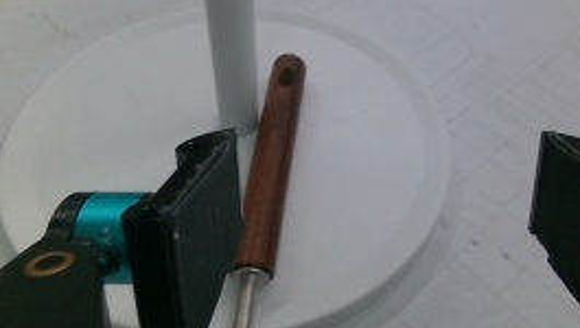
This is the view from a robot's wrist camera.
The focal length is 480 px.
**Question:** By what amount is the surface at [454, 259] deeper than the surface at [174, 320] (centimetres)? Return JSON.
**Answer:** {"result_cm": 13.0}

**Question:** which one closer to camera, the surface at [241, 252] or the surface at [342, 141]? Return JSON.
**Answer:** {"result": "surface at [241, 252]"}

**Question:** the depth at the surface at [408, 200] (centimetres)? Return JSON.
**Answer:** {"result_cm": 21.1}

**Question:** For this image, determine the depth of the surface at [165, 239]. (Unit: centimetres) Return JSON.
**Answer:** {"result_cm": 7.1}

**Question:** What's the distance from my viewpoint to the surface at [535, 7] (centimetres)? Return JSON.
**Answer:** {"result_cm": 33.8}

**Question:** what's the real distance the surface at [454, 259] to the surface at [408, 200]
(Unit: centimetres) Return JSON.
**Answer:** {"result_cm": 3.2}

